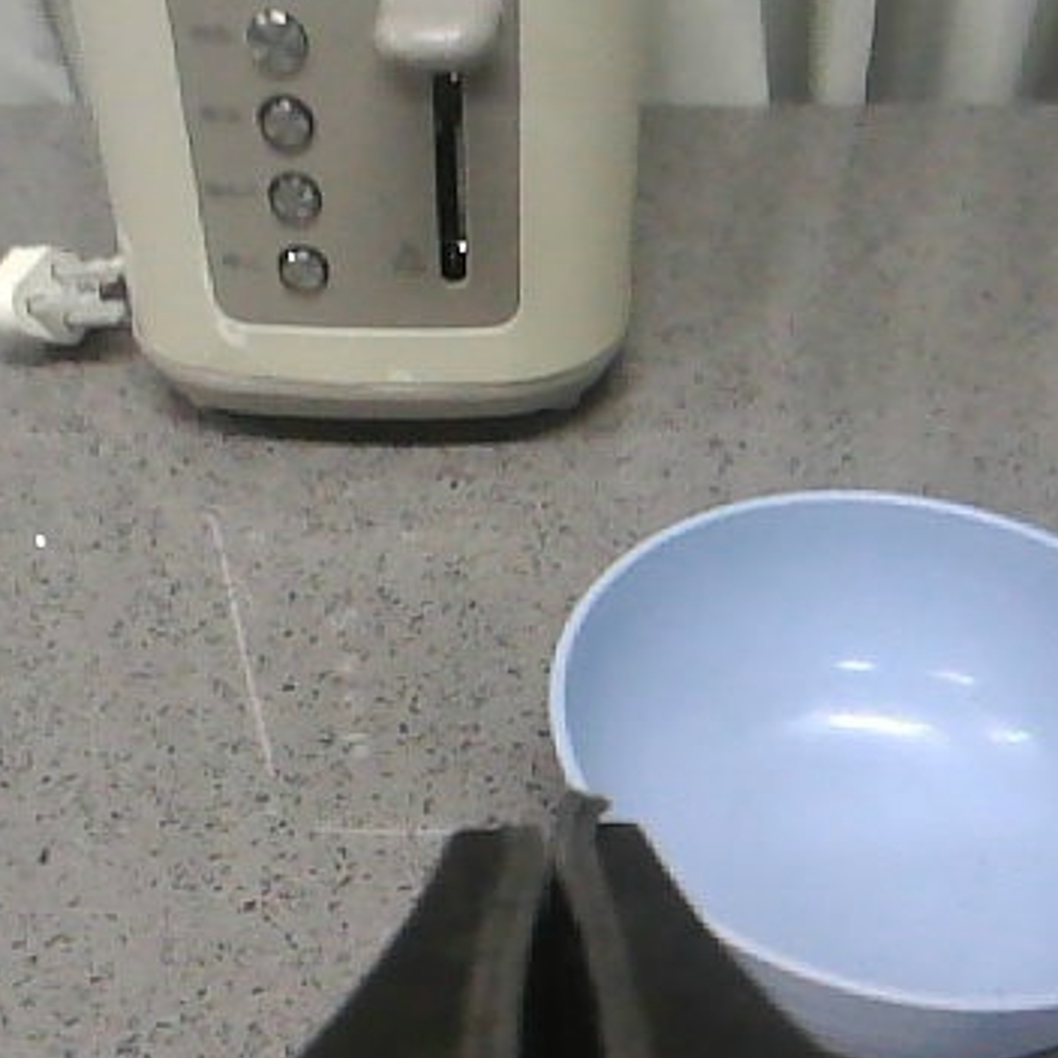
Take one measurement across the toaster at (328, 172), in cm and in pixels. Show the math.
True size ~ 13.8 cm
Opposite edges: (106, 172), (632, 172)
Size in pixels = 632 - 106 = 526 px
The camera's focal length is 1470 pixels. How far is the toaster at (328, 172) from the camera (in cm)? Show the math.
Distance from the camera = focal length * true size / size in pixels = 1470 * 13.8 / 526 = 38.6 cm
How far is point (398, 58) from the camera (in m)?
0.34
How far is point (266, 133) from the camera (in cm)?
36.7
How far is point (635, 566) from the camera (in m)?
0.32
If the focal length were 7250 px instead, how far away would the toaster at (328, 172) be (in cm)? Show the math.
Distance from the camera = focal length * true size / size in pixels = 7250 * 13.8 / 526 = 190.2 cm
